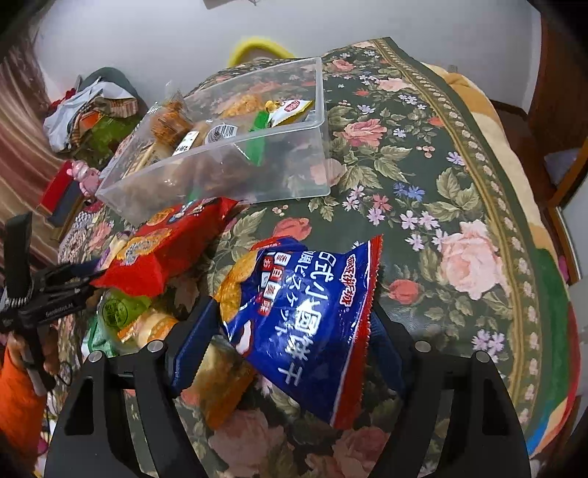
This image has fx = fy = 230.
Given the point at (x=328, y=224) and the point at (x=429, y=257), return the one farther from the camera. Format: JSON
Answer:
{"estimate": "point at (x=328, y=224)"}
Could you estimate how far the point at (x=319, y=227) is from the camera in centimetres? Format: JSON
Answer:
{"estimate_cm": 16.2}
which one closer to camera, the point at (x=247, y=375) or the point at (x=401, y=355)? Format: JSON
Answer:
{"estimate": "point at (x=401, y=355)"}
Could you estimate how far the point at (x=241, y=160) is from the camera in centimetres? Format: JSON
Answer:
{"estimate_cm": 15.0}
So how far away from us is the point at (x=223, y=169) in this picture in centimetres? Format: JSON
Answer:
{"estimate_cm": 15.9}
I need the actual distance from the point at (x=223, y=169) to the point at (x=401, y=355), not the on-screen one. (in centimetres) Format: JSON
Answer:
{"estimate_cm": 15.9}
